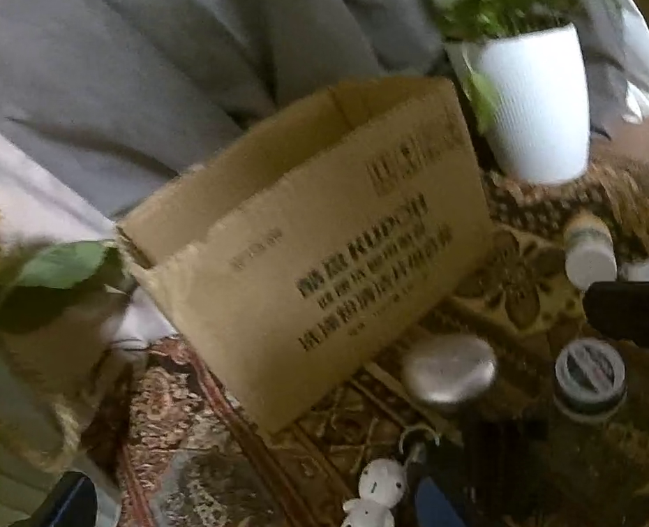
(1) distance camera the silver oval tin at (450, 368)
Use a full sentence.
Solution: From the viewpoint of this photo, the silver oval tin at (450, 368) is 232 mm away.
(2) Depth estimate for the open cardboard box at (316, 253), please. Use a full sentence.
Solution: Looking through the camera, the open cardboard box at (316, 253) is about 238 mm away.
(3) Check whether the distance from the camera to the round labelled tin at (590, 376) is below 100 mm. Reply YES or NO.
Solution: NO
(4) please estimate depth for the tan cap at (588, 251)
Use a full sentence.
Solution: The photo places the tan cap at (588, 251) at a depth of 249 mm.
